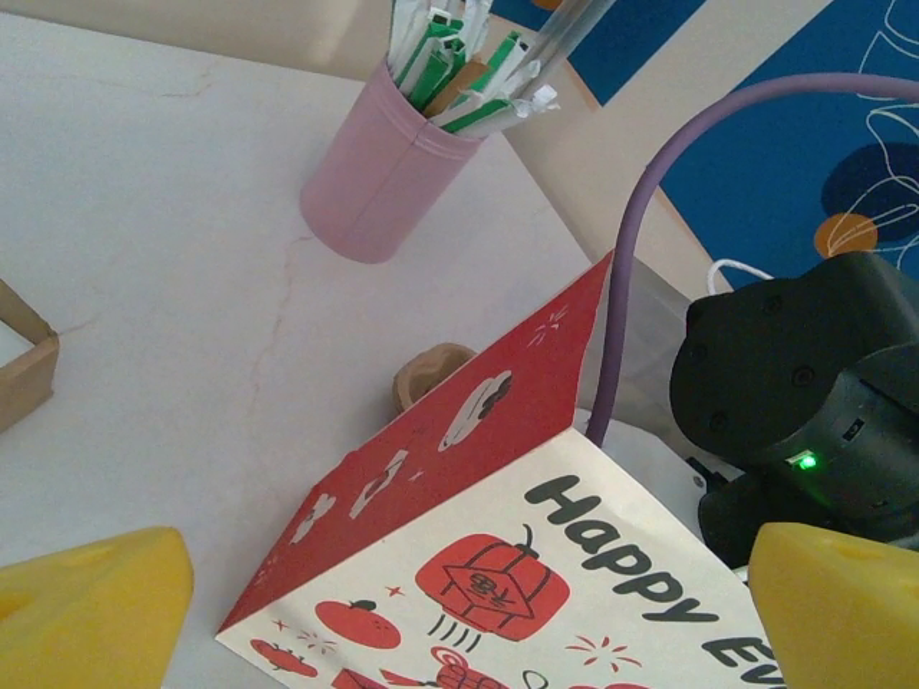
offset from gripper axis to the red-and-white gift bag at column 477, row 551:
right by 0.4 centimeters / down by 7.0 centimeters
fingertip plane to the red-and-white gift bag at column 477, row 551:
6.8 centimeters
